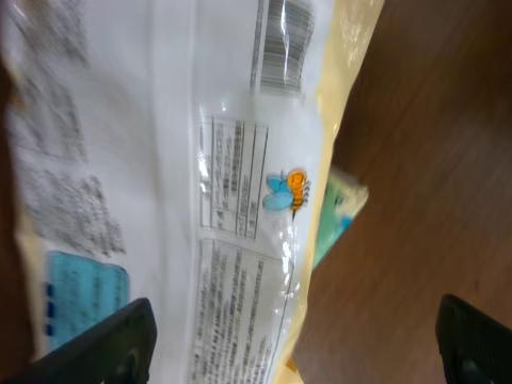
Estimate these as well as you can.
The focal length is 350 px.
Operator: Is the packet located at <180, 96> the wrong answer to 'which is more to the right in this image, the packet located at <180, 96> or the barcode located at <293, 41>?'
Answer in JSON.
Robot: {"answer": "yes"}
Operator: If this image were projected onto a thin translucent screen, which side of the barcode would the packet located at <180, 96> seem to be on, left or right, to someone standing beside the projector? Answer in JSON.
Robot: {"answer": "left"}
